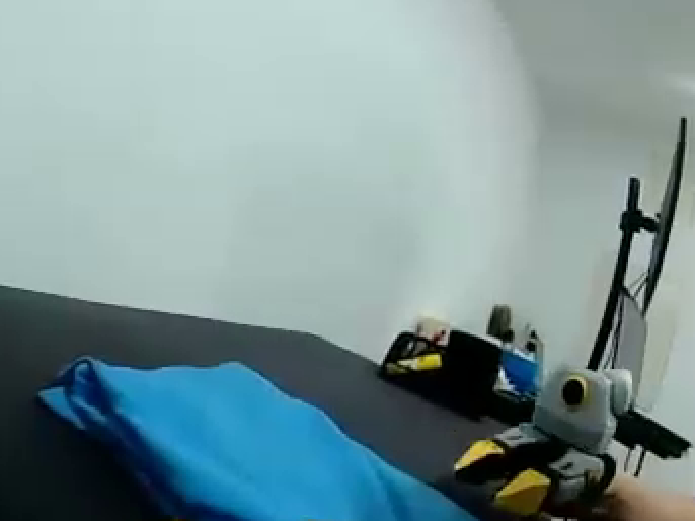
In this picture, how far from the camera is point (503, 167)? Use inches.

77.4 inches

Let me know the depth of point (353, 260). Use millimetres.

1138 millimetres

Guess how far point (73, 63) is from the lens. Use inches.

19.4 inches

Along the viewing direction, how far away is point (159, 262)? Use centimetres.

68.7 centimetres

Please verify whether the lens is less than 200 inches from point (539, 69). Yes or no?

Yes

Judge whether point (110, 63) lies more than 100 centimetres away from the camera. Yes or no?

No

